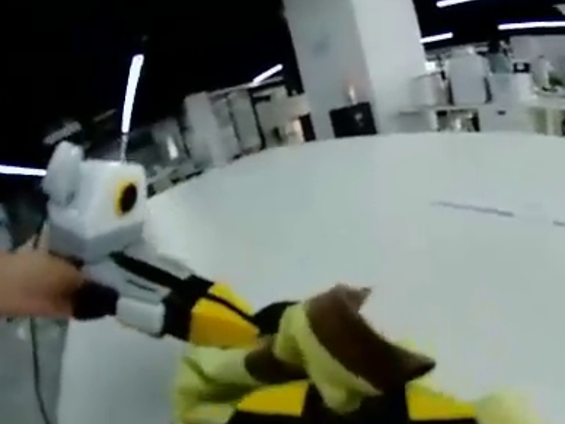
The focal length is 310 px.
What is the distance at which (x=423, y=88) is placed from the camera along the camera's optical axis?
2243 millimetres

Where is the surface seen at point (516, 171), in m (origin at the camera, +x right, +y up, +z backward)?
(0.419, 0.087, -0.438)

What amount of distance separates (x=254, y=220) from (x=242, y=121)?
610.3 centimetres

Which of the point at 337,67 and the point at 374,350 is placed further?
the point at 337,67

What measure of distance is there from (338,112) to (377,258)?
259.2 cm

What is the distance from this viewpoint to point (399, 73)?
2.652 metres

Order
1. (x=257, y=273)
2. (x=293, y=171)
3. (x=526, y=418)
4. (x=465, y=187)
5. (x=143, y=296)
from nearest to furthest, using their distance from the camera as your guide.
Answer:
(x=526, y=418), (x=143, y=296), (x=257, y=273), (x=465, y=187), (x=293, y=171)

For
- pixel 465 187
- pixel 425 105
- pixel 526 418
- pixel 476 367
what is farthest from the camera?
pixel 425 105

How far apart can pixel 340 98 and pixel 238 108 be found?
385.5cm

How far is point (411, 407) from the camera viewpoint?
0.076m

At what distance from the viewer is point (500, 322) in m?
0.170

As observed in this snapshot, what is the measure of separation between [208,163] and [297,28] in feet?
11.995

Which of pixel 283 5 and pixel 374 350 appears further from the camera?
pixel 283 5

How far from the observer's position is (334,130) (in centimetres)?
282.9

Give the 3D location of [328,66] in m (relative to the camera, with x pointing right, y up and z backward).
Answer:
(0.397, 1.482, -2.834)

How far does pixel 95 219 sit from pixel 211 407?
0.138 m

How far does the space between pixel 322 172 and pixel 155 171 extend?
5.620 metres

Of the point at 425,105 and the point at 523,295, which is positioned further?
the point at 425,105

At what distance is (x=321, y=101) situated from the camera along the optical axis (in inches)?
121.85

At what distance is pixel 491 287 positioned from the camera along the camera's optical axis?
0.688 feet

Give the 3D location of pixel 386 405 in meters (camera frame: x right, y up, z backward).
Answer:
(0.033, -0.067, -0.086)

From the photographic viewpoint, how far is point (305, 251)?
0.395m

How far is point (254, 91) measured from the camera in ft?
20.801
